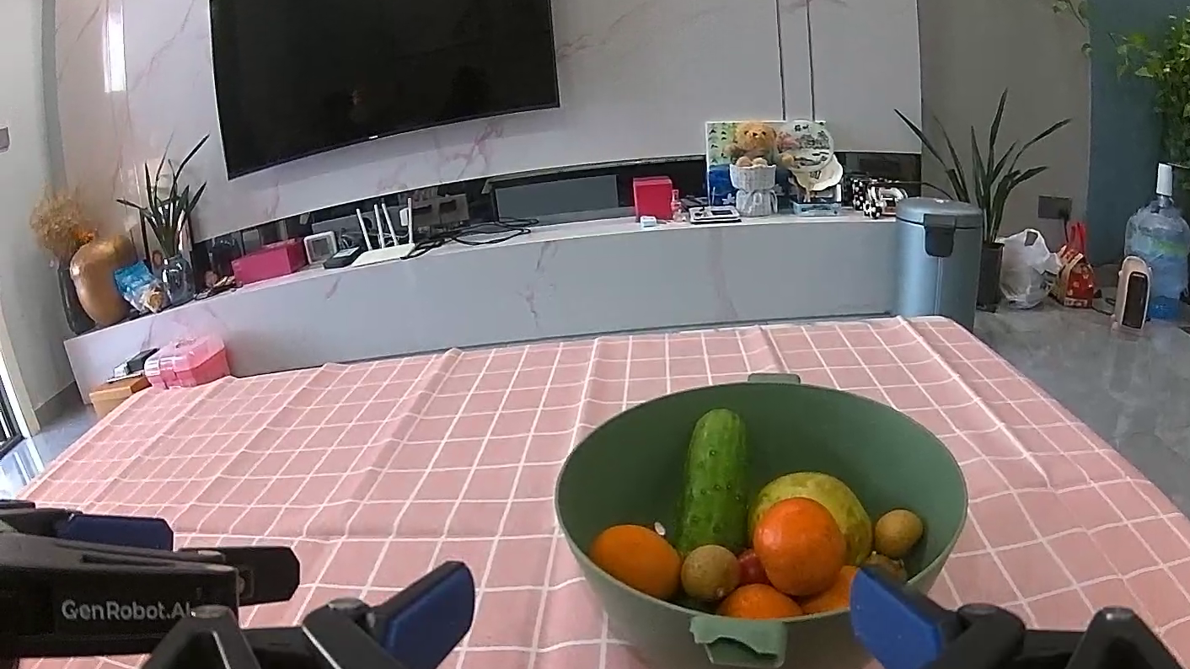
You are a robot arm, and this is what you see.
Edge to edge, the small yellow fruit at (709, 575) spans 2.6 centimeters.
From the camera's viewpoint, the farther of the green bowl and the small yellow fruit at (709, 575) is the green bowl.
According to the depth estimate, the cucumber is 31.8 centimeters from the camera.
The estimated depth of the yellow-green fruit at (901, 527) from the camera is 30.3 centimeters.
